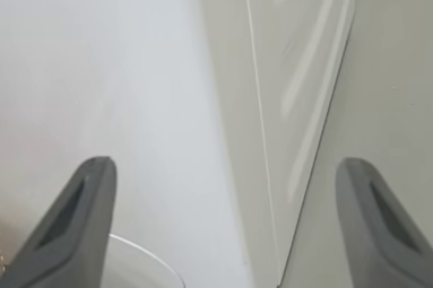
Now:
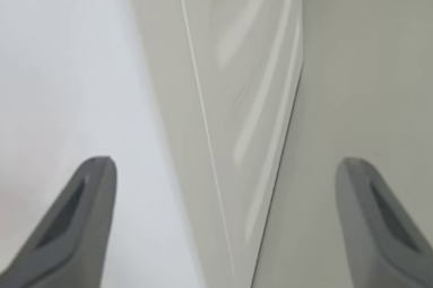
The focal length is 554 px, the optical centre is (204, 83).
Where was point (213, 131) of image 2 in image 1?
[264, 80]
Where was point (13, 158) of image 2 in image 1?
[41, 100]
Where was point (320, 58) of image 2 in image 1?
[371, 11]
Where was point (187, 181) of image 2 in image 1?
[235, 133]
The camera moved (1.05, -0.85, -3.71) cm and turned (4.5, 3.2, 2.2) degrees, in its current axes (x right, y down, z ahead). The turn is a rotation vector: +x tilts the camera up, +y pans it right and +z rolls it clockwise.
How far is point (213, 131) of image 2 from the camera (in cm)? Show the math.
In image 1: (264, 80)
Lens distortion: small
Without the rotation = (264, 80) rotated by (-4.5, -3.2, -2.2) degrees = (234, 122)
Shift in x = 234 - 213 = 21 px
Pixels from centre = 234 - 204 = 30 px
Depth = (focal length × move right - pixels from centre × move ahead) / shift = (554 × 1.05 - 30 × (-3.71)) / 21 = (581.7 - (-111.3)) / 21 = 693 / 21 = 33.0 cm
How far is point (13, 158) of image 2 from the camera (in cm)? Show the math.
In image 1: (41, 100)
Lens distortion: small
Without the rotation = (41, 100) rotated by (-4.5, -3.2, -2.2) degrees = (7, 151)
Shift in y = 151 - 158 = -7 px, too small to triangulate
Depth by eye ≈ 29.9 cm
